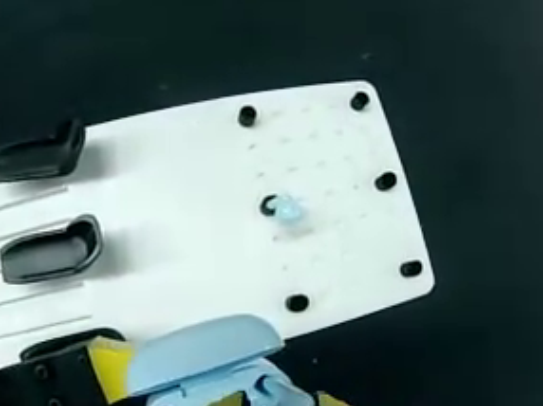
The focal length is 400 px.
| the white board at (183, 196) depth | 24cm |
| camera-to-surface at (99, 112) distance | 25cm |
| depth at the surface at (187, 205) | 24cm |
| distance the surface at (133, 319) to the surface at (73, 395) | 11cm |
| the surface at (209, 266) depth (from camera) | 23cm |
| dist the white board at (183, 196) to the surface at (281, 293) | 8cm |
| more distant of the surface at (302, 272) / the surface at (73, 395) | the surface at (302, 272) |
